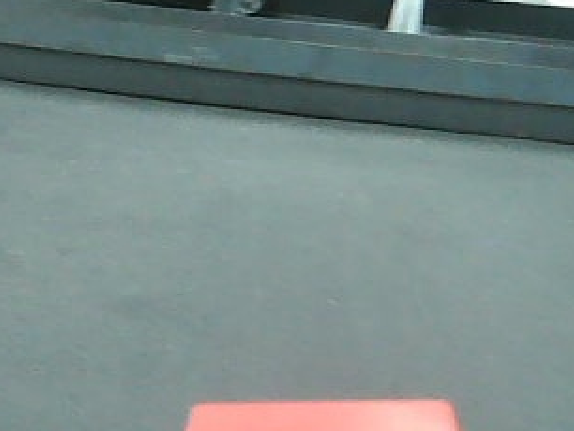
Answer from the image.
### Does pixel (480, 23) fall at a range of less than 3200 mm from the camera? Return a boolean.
True

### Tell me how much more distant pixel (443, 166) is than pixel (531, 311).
~254 mm

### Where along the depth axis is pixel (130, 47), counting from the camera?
~1004 mm

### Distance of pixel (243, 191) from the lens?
~801 mm

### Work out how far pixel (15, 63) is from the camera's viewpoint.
~1030 mm

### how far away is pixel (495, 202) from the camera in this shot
~816 mm

